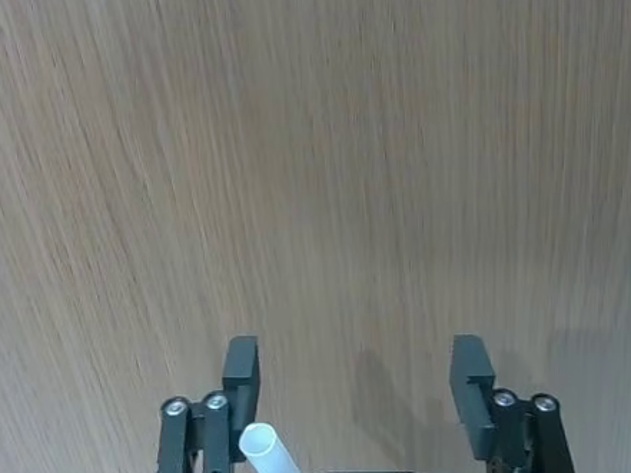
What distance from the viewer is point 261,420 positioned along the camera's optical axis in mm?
278

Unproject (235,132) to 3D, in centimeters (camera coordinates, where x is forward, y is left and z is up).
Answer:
(22.4, 3.1, 4.1)

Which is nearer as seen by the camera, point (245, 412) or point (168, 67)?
point (245, 412)

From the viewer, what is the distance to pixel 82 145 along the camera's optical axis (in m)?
0.22

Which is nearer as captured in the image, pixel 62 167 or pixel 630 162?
pixel 62 167

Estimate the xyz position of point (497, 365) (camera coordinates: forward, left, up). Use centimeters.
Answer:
(28.4, -9.3, -6.6)

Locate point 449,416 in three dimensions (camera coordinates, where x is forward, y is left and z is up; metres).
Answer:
(0.292, -0.071, -0.095)

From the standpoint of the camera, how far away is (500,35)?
22.3cm

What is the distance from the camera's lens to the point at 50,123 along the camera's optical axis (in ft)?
0.70

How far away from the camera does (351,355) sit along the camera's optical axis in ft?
0.89

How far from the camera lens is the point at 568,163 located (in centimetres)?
24.7

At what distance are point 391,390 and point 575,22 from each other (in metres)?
0.19

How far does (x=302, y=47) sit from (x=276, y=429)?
18.1 cm

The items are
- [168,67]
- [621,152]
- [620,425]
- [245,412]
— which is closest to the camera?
[245,412]

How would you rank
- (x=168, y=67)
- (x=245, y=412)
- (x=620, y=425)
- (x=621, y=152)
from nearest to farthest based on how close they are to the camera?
(x=245, y=412) → (x=168, y=67) → (x=621, y=152) → (x=620, y=425)

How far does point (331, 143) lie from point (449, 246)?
0.241ft

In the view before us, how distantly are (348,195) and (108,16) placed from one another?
0.11 m

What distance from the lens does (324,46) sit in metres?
0.22

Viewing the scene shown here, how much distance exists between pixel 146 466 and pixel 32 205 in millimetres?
141

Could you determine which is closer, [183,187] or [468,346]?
[468,346]

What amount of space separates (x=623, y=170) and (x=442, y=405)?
0.473 feet

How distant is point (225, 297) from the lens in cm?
25.0

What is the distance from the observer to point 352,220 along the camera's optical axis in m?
0.24
